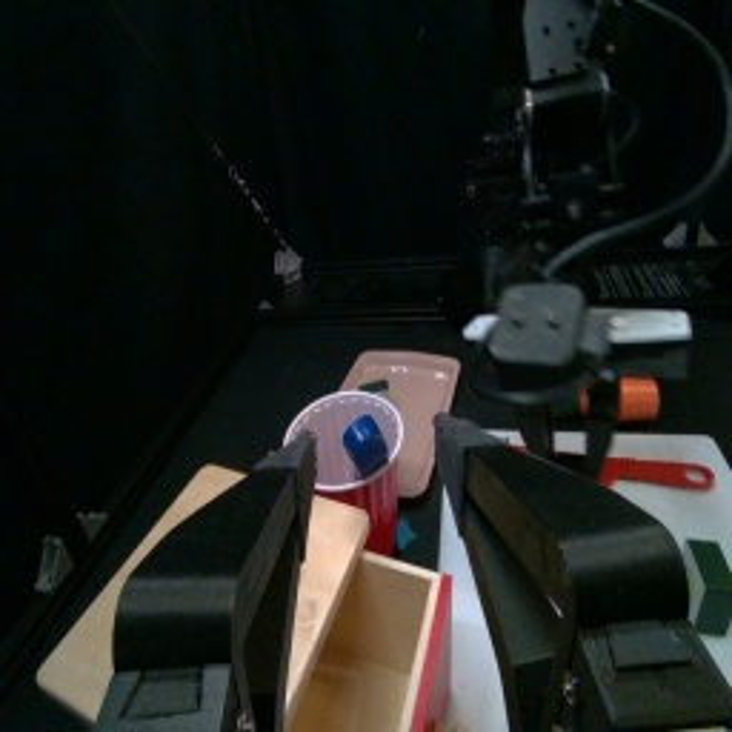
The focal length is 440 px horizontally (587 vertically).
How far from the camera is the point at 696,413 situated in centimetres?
44.9

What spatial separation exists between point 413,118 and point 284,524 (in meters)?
0.765

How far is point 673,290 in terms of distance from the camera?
2.047 feet

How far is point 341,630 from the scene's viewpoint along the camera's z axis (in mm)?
304

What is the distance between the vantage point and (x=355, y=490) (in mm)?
302

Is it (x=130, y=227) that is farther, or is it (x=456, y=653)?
(x=130, y=227)

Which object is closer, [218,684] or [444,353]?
[218,684]

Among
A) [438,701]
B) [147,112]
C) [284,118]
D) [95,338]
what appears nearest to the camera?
[438,701]

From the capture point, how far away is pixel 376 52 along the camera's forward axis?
0.746m

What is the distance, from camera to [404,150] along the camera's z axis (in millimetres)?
795

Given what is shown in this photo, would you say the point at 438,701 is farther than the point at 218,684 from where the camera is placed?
Yes

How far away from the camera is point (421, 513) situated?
41.2 cm

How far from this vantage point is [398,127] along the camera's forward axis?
2.570 feet

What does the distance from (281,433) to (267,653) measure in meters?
0.431

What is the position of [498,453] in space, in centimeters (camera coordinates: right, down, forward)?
(3.4, 1.5, 11.2)

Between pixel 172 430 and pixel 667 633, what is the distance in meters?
0.547

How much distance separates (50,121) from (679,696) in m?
0.519

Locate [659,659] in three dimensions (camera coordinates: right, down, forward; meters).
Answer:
(0.045, 0.033, 0.068)

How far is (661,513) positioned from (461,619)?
191 mm

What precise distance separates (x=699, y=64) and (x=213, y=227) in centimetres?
71.3

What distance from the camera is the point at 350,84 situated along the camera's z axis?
769mm

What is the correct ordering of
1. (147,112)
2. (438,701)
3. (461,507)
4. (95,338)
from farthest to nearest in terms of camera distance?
(147,112)
(95,338)
(438,701)
(461,507)

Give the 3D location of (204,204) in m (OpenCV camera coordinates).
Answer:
(-0.227, -0.178, 0.616)
